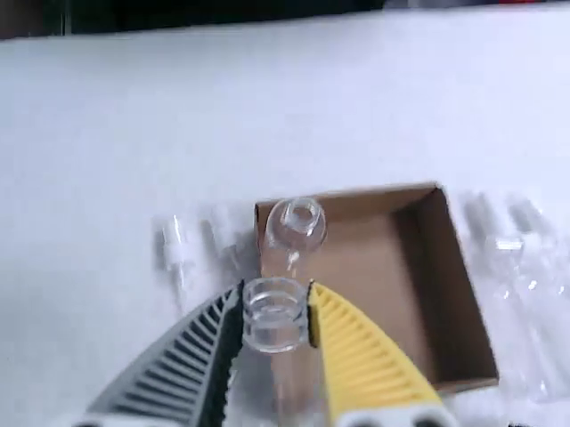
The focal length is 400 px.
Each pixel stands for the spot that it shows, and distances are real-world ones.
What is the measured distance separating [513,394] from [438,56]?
31.9 cm

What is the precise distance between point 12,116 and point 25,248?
126 millimetres

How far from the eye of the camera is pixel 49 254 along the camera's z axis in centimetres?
32.8

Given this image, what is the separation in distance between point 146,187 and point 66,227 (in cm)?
7.2

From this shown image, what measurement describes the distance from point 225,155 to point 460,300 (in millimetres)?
232

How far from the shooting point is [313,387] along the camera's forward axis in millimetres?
302

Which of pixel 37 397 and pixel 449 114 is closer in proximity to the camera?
pixel 37 397

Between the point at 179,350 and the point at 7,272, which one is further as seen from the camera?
the point at 7,272

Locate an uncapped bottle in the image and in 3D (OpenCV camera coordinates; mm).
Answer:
[297, 222], at (8, 5, 286)

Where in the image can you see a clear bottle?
[272,321]

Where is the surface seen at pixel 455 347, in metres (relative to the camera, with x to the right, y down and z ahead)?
(0.133, 0.104, 0.317)

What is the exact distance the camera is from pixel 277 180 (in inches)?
14.29

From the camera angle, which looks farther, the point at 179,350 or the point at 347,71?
the point at 347,71

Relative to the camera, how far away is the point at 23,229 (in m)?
0.333

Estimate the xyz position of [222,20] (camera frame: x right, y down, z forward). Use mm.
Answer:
(-66, -203, 419)

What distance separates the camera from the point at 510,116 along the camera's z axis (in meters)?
0.398

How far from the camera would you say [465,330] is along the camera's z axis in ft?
1.002

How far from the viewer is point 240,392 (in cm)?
30.5

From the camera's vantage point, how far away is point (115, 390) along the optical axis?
0.083 metres
